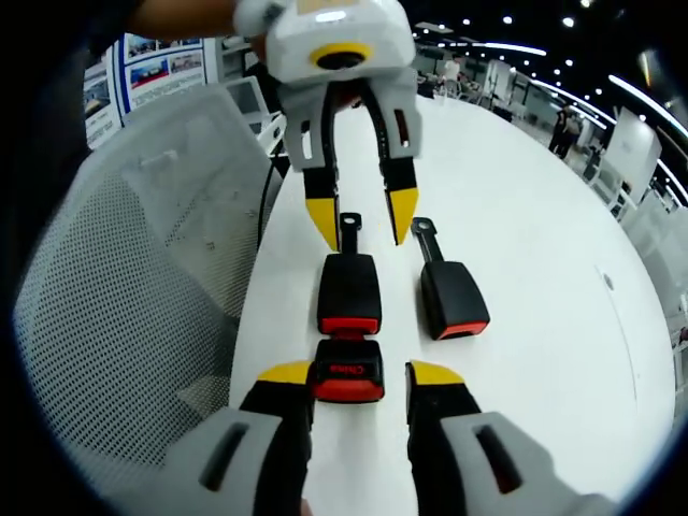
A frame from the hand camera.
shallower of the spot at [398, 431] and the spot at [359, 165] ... the spot at [398, 431]
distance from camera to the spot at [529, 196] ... 36.0 centimetres
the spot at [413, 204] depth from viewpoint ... 15.8 centimetres
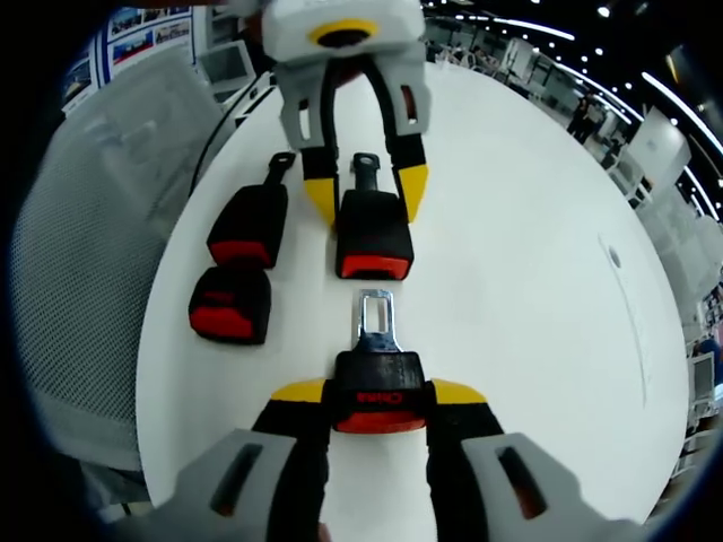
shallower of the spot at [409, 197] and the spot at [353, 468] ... the spot at [353, 468]
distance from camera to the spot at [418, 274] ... 17.8 centimetres
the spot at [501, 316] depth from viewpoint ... 16.8 centimetres
